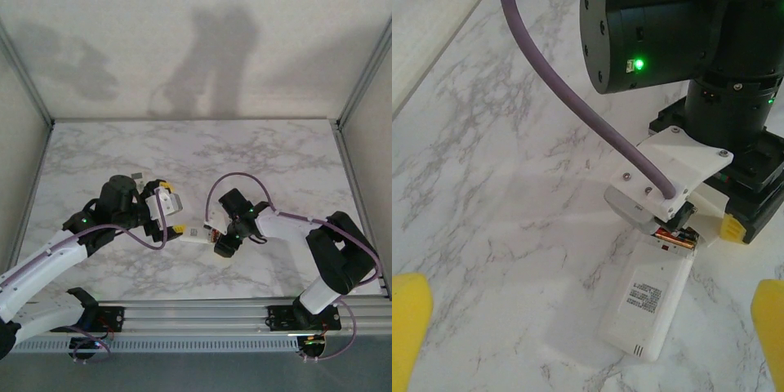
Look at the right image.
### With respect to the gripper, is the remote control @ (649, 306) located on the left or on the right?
Pretty sure it's right.

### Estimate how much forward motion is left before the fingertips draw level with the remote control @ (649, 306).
0.123 m more.

